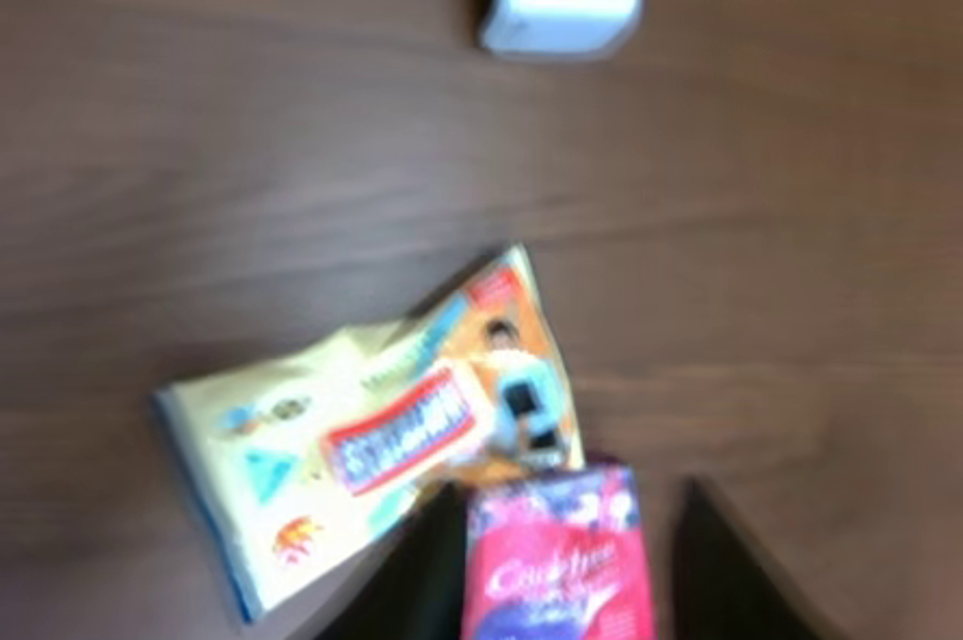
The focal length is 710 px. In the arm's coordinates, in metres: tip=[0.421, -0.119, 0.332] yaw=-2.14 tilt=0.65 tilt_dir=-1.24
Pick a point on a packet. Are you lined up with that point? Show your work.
Packet: at (416, 403)
Going straight down, the gripper lands at: (300, 343)
Error right in the picture ≈ 0.058 m
Error up in the picture ≈ -0.031 m
Picture right, in the arm's axes = (cos(yaw), sin(yaw)) = (cos(-2.14), sin(-2.14)) = (-0.539, -0.842)
Picture up, in the arm's axes = (-sin(yaw), cos(yaw)) = (0.842, -0.539)
Move = error right × picture right + error up × picture up = 0.058 × (-0.539, -0.842) + (-0.031) × (0.842, -0.539) = (-0.057, -0.032) m
New position = tip + move = (0.421, -0.119) + (-0.057, -0.032) = (0.364, -0.151) m
Distance to move = √((-0.057)² + (-0.032)²) = 0.065 m
Lined up (within 0.02 m)? 0.065 ≥ 0.02, so no
